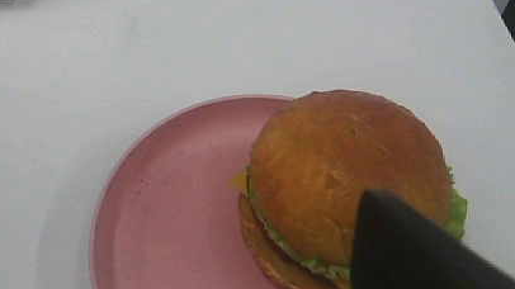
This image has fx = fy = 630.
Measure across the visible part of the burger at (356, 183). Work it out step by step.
Actual size ≈ 11.4 cm
Edge pixels: (257, 262), (427, 129)
Size in pixels = sqrt((427 - 257)^2 + (262 - 129)^2) = 216 px
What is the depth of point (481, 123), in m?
0.45
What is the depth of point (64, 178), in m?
0.42
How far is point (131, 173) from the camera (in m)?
0.40
